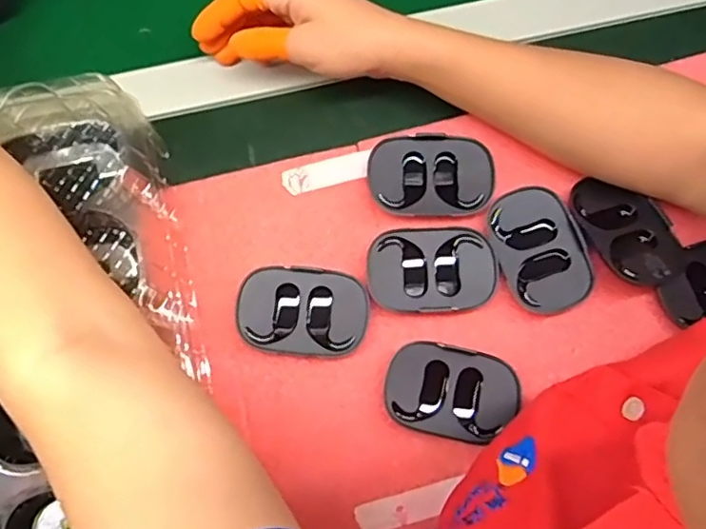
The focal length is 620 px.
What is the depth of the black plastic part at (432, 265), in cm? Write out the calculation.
Edges: (367, 272), (497, 268)
Actual size ≈ 9.1 cm
Size in pixels = √((497 − 367)² + (272 − 268)²) = 130 px
Depth = focal length × actual size / size in pixels = 620 × 9.1 / 130 = 43.4 cm
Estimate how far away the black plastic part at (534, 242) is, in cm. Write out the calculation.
Edges: (509, 192), (567, 309)
Actual size ≈ 9.2 cm
Size in pixels = √((567 − 509)² + (309 − 192)²) = 131 px
Depth = focal length × actual size / size in pixels = 620 × 9.2 / 131 = 43.5 cm
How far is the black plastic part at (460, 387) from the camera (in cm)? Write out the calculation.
Edges: (385, 377), (519, 409)
Actual size ≈ 9.3 cm
Size in pixels = √((519 − 385)² + (409 − 377)²) = 138 px
Depth = focal length × actual size / size in pixels = 620 × 9.3 / 138 = 41.8 cm
